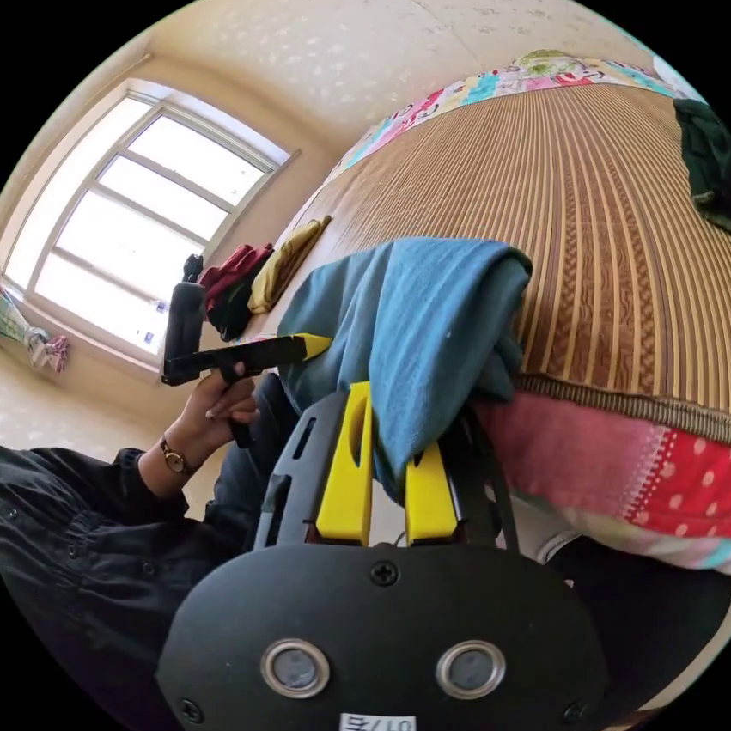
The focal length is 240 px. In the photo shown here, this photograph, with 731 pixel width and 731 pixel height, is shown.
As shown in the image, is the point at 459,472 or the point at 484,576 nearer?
the point at 484,576

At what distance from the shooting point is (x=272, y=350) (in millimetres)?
229

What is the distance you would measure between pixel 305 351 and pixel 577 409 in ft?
0.733

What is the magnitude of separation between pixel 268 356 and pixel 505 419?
21.0cm

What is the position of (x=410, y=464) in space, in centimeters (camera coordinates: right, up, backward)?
(1.4, -3.2, -7.4)

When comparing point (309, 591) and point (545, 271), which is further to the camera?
point (545, 271)

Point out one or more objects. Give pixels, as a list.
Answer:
- dark green garment (727,174)
- window (136,216)
- patchwork quilt (685,473)
- jeans (418,328)

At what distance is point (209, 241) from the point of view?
1307 mm

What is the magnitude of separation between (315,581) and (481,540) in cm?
4.3

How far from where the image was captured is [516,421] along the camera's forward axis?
115 millimetres

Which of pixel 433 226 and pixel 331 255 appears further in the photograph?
pixel 331 255

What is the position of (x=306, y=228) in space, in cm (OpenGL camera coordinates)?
(-15.6, 35.0, -56.2)

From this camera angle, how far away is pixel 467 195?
0.762 ft

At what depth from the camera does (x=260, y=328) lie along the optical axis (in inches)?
22.79

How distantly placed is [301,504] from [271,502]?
0.011 m

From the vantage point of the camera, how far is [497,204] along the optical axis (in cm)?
19.2

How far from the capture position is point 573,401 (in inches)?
3.72

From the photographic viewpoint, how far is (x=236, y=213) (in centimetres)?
131.5
